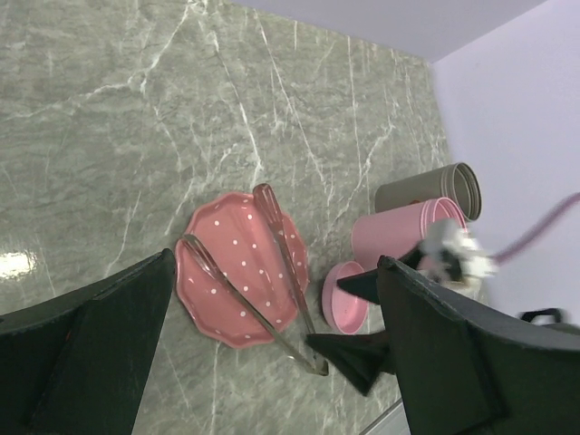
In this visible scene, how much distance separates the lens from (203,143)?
47.0 centimetres

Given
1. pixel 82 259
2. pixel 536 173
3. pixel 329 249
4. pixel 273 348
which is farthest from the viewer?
pixel 536 173

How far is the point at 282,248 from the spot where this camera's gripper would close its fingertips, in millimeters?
360

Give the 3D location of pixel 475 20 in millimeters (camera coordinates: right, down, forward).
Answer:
(428, -458, 805)

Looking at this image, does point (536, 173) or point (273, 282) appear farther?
point (536, 173)

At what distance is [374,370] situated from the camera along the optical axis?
1.071ft

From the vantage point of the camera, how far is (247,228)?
0.479m

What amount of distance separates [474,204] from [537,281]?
0.421 metres

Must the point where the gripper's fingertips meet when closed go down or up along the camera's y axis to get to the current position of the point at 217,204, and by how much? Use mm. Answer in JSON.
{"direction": "up", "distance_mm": 37}

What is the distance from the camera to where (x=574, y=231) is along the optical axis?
80.8 centimetres

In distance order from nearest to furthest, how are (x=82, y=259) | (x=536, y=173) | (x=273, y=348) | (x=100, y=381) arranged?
(x=100, y=381)
(x=82, y=259)
(x=273, y=348)
(x=536, y=173)

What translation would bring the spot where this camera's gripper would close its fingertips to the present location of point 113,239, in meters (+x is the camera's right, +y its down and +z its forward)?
(-0.182, 0.004, 0.230)

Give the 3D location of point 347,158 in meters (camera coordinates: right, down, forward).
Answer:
(0.108, -0.114, 0.655)

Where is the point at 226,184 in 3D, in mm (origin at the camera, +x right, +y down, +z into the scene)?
(-85, -48, 481)

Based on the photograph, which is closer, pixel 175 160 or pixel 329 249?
pixel 175 160

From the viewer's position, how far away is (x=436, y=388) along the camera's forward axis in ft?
0.291

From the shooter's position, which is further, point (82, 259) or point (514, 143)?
point (514, 143)

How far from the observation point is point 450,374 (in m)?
0.081

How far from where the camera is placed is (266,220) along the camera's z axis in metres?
0.499

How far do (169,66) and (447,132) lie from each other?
2.490 feet

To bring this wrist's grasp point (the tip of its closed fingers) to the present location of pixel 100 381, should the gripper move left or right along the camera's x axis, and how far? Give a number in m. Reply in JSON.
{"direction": "left", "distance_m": 0.044}

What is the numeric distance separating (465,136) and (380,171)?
39.6cm

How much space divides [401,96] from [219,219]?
23.00 inches

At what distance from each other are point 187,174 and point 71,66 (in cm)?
16.8

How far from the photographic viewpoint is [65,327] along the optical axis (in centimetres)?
7.9

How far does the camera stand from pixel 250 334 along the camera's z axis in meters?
0.449

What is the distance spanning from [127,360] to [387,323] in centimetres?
9.0
